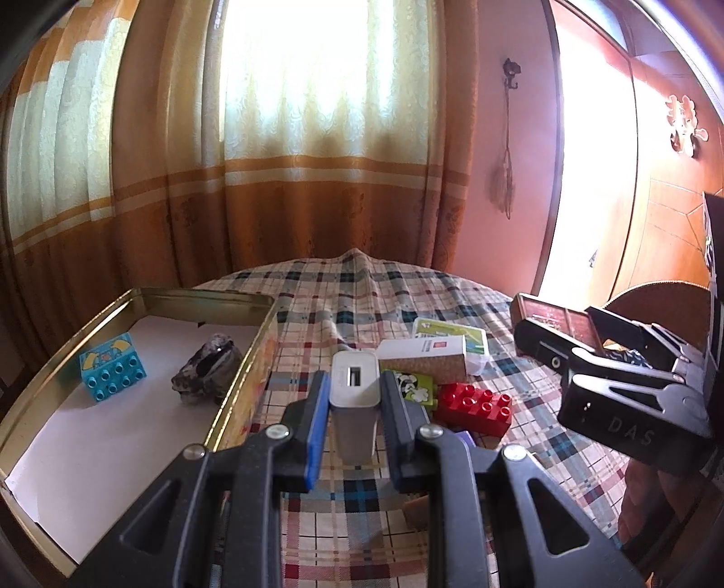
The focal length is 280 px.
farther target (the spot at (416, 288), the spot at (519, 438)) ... The spot at (416, 288).
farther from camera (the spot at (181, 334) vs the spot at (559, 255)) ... The spot at (559, 255).
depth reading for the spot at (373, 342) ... 28.9 centimetres.
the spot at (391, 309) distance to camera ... 34.9 centimetres.
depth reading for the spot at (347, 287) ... 39.9 centimetres.
